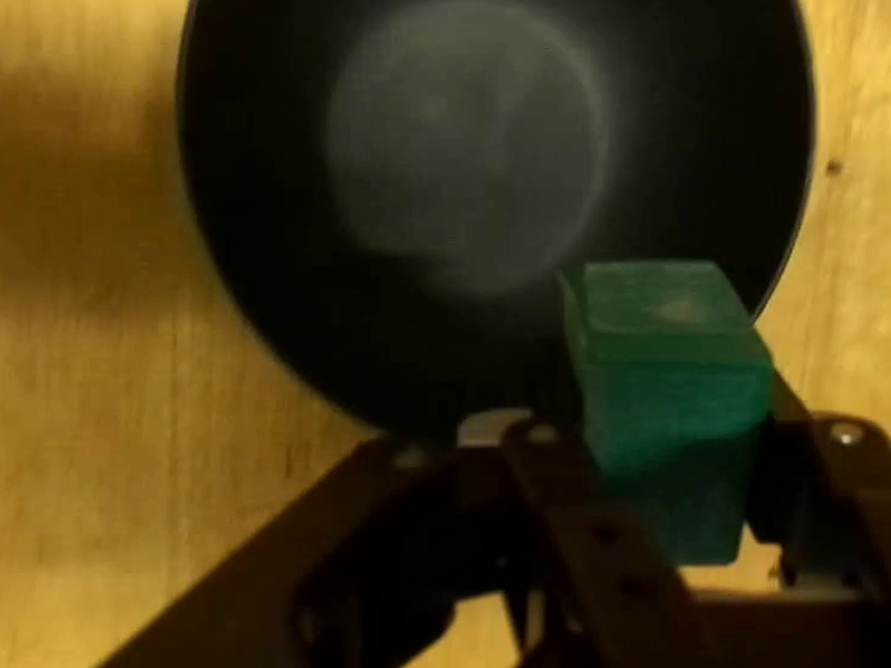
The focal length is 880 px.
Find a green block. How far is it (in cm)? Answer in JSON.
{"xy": [675, 424], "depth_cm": 14.2}
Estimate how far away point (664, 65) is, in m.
0.285
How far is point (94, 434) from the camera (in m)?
0.278
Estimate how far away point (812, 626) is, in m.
0.094
